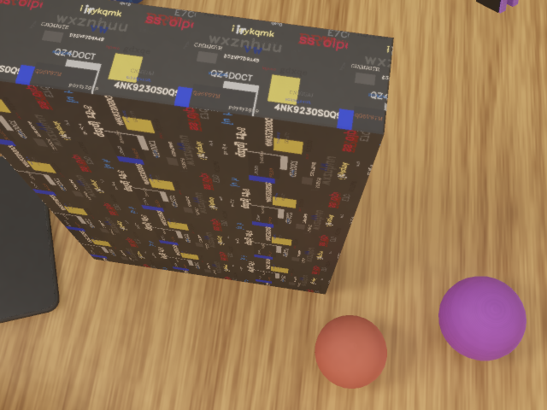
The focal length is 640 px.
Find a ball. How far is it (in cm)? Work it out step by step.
Pixel: (482, 318)
Edge pixels: (464, 354), (500, 281)
Size in the image = √((500 − 464)² + (354 − 281)²) = 81 px
Physical size ≈ 6.4 cm
Depth = focal length × physical size ÷ size in the image = 640 × 6.4 ÷ 81 = 50.6 cm
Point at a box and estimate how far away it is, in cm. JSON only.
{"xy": [193, 134], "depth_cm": 30.2}
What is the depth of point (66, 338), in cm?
53.2
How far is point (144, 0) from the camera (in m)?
0.660
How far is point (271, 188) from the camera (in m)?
0.348
